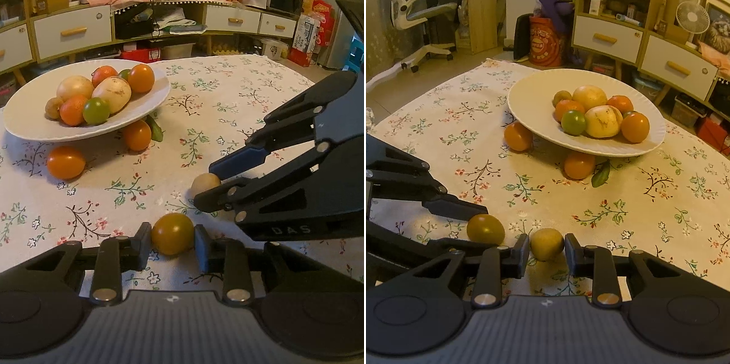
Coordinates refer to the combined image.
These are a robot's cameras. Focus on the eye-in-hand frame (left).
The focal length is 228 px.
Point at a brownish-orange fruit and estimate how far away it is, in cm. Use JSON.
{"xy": [172, 233], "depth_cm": 14.1}
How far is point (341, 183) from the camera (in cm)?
7.1
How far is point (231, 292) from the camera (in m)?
0.06
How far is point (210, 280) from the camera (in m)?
0.14
